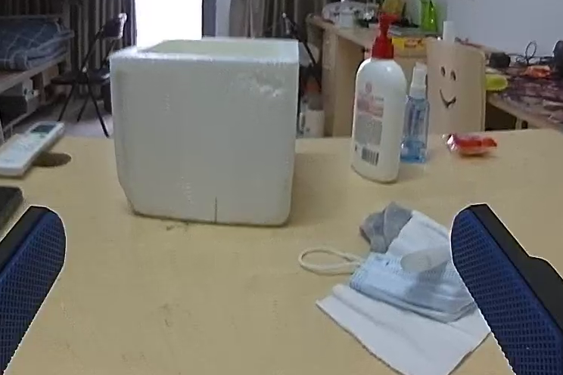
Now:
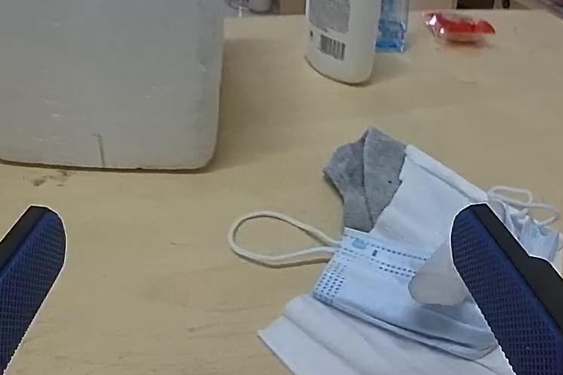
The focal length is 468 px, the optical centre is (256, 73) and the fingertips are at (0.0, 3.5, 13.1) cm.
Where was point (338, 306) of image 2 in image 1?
[364, 291]
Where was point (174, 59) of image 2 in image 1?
[270, 153]
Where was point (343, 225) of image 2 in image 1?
[370, 252]
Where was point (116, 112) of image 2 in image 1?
[230, 184]
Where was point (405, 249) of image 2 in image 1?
[407, 261]
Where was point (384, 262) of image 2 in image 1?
[393, 267]
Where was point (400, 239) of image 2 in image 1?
[403, 255]
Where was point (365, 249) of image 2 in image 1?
[382, 261]
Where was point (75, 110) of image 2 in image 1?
[202, 182]
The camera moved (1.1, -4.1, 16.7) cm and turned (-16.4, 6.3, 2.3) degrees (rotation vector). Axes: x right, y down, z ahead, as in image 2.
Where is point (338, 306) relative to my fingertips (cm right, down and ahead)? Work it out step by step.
Same point in image 1: (364, 291)
Lens distortion: large, but it mostly cancels out here
Without the rotation = (364, 291) rotated by (16.4, -6.3, -2.3) degrees = (309, 138)
Disparity in y = 138 - 306 = -168 px
Pixels from centre = 138 - 73 = 65 px
Depth = (focal length · move down - pixels from centre · move ahead) / disparity = (468 · (-4.1) - 65 · 16.7) / (-168) = (-1918.8 - 1085.5) / (-168) = -3004.3 / (-168) = 17.9 cm
Right of the camera ≈ 3.5 cm
Down from the camera ≈ 9.9 cm
Offset = (right, down, depth) - fingertips = (3.5, 9.9, 17.9) - (0.0, 3.5, 13.1) = (3.5, 6.4, 4.8) cm
If I closed now, would that point be between the fingertips? no
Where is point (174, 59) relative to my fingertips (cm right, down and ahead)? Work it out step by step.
Same point in image 1: (270, 153)
Lens distortion: small
Without the rotation = (270, 153) rotated by (16.4, -6.3, -2.3) degrees = (219, 18)
Disparity in x = 219 - 174 = 45 px
Pixels from centre = 219 - 256 = -37 px
Depth = (focal length · move right - pixels from centre · move ahead) / disparity = (468 · 1.1 - (-37) · 16.7) / 45 = (514.8 - (-617.9)) / 45 = 1132.7 / 45 = 25.2 cm
Right of the camera = (x - centre x) · depth / focal length = (174 - 256) · 25.2 / 468 = -4.4 cm
Down from the camera = (y - centre y) · depth / focal length = (59 - 73) · 25.2 / 468 = -0.8 cm
Offset = (right, down, depth) - fingertips = (-4.4, -0.8, 25.2) - (0.0, 3.5, 13.1) = (-4.4, -4.3, 12.1) cm
If I closed now, would that point be between the fingertips? no
